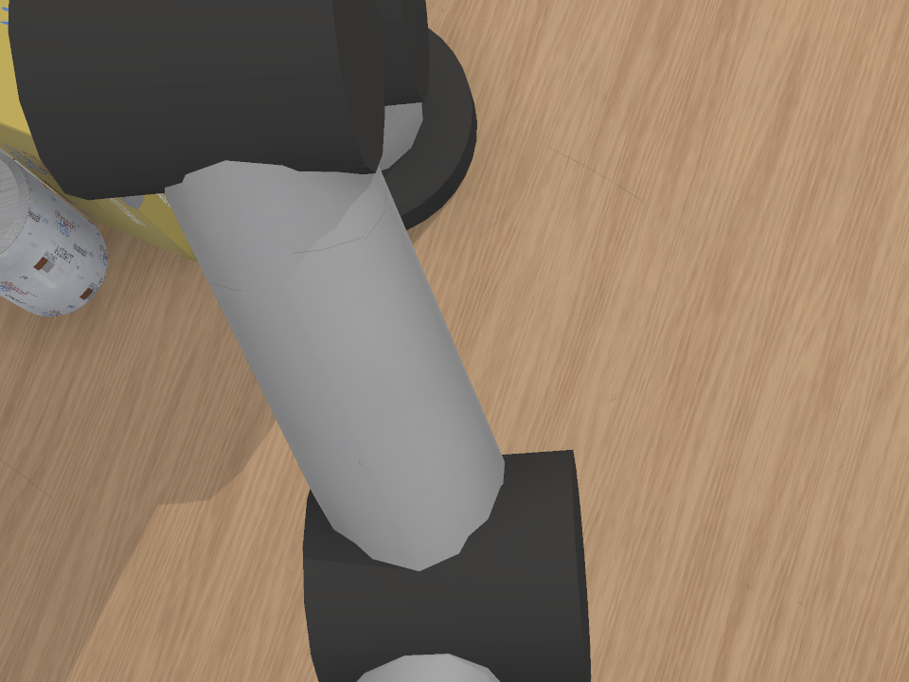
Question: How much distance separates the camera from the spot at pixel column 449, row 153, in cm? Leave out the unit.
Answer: 81.3

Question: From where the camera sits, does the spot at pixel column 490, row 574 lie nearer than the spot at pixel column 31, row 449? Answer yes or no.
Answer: Yes

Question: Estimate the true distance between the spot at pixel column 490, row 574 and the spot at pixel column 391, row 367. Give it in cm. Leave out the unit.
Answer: 9.6

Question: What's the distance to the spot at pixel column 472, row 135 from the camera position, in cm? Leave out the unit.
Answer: 82.8

